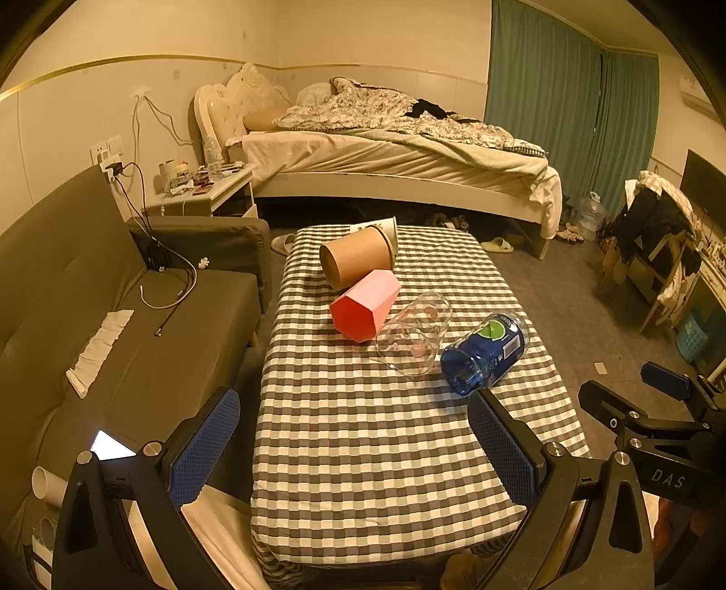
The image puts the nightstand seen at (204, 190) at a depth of 36.5 in.
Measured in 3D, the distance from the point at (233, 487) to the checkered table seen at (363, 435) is 23.4 in.
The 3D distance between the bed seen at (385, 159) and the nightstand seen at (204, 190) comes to 34.9 in.
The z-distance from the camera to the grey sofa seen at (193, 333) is 24.5 in.
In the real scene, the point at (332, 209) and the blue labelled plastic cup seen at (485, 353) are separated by 61.9 in, point to point.
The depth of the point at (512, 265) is 57.1 in.
